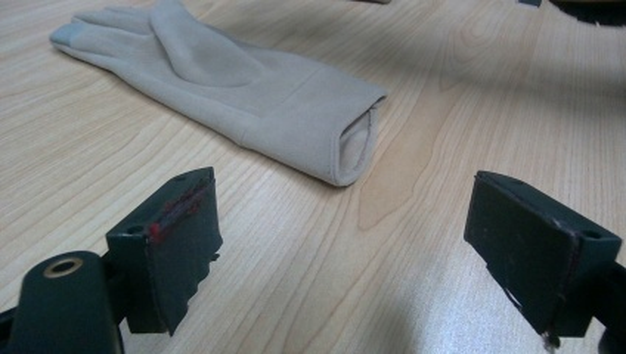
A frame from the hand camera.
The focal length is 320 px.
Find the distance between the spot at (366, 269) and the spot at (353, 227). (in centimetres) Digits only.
2.0
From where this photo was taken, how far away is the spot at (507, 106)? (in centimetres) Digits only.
20.5
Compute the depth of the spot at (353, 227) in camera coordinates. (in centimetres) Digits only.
14.0
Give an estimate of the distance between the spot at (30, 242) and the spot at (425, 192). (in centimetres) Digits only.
17.2
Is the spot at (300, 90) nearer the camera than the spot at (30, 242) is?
Nope
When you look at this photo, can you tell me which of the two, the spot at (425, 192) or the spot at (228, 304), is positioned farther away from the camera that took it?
spot at (425, 192)
